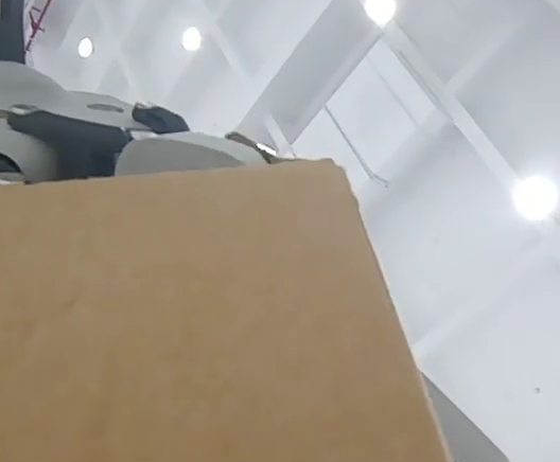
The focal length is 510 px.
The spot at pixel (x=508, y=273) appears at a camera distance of 212.2 inches.
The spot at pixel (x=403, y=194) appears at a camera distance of 248.3 inches.
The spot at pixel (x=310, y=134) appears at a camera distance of 283.2 inches.
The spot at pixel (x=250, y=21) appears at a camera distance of 294.3 inches.
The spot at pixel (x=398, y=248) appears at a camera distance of 247.8 inches.
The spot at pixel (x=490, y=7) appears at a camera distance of 225.8 inches.
